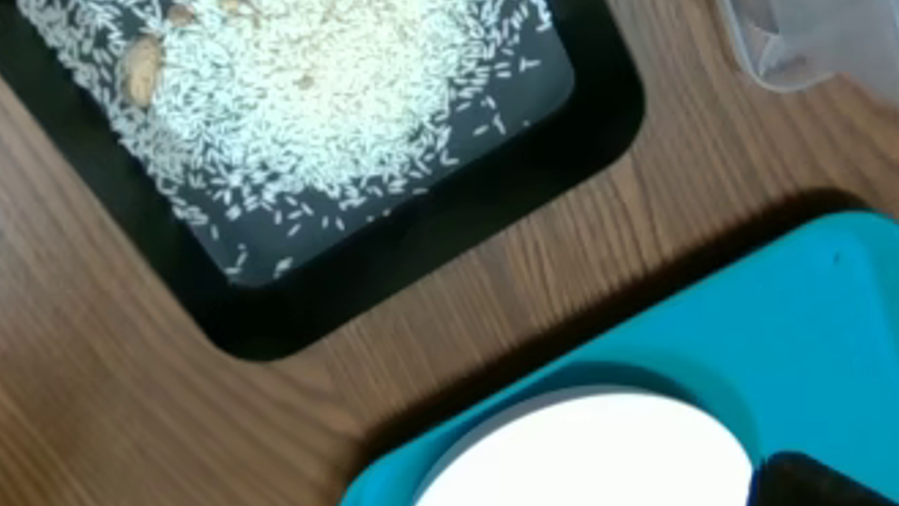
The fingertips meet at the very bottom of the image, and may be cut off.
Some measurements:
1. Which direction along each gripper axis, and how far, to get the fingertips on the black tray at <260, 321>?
left 0.028 meters, down 0.147 meters, forward 0.235 meters
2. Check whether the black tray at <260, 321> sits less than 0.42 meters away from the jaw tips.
yes
